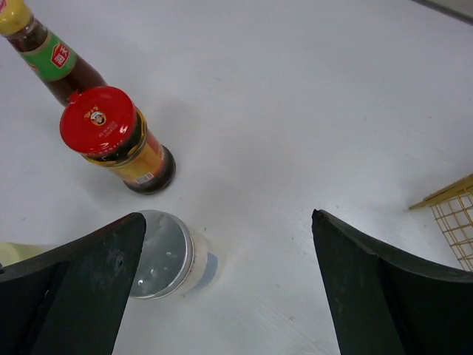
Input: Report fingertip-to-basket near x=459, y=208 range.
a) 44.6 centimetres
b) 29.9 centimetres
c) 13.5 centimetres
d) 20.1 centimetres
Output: b) 29.9 centimetres
